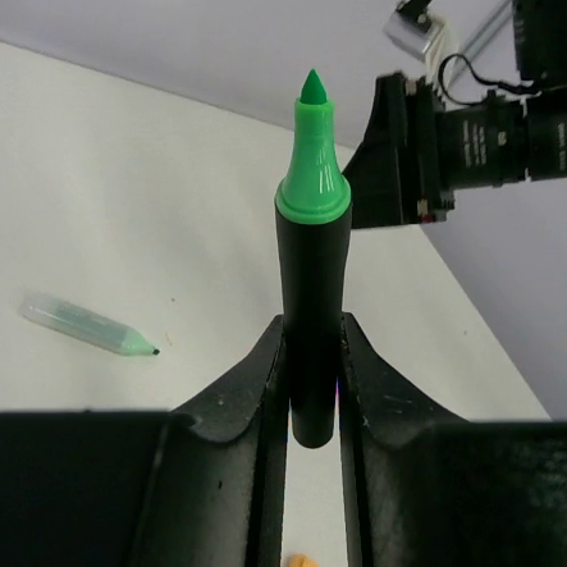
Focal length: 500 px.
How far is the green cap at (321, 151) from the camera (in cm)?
9.8
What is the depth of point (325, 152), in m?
0.099
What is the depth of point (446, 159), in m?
0.334
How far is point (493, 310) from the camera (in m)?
0.902
